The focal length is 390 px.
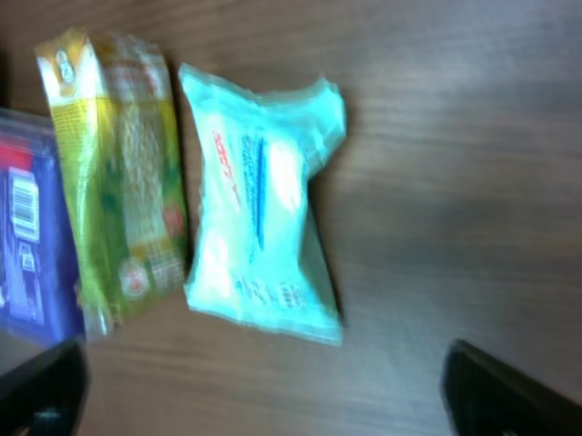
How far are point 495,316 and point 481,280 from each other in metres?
0.018

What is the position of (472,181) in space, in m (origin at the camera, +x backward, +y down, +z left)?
(-0.176, -0.016, -0.078)

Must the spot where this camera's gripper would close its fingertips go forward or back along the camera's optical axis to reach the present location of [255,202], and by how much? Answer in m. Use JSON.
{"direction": "forward", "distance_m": 0.081}

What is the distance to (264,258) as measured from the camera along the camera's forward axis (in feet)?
0.604

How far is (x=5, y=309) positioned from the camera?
230mm

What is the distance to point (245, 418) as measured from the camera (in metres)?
0.253

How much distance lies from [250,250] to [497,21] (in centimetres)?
14.0

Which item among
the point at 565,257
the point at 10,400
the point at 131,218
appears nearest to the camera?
the point at 10,400

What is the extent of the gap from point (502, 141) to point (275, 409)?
0.194 m

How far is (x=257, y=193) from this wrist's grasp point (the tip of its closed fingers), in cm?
9.1

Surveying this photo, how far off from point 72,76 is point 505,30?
184 millimetres

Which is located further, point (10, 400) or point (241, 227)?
point (241, 227)

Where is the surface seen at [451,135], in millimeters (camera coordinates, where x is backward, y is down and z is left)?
(-175, -36, -69)

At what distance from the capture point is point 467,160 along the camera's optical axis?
6.88 inches

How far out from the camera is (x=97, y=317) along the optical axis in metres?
0.201

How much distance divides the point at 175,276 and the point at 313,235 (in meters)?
0.085

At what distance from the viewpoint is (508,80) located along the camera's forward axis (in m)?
0.163

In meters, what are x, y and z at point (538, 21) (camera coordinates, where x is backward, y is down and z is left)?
(-0.155, -0.075, -0.094)

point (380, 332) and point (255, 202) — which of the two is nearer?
point (255, 202)

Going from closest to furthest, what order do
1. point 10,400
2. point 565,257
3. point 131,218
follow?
point 10,400 → point 565,257 → point 131,218

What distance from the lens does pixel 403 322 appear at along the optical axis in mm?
201

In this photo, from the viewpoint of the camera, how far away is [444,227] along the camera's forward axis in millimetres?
184

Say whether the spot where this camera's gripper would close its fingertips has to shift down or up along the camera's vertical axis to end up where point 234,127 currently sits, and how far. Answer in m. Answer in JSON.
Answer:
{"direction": "up", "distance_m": 0.074}

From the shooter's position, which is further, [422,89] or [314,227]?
[314,227]

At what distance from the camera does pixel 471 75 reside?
167 millimetres

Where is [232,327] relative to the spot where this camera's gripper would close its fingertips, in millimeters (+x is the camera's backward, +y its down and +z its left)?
(-146, 33, 30)

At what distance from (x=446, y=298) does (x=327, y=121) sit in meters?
0.101
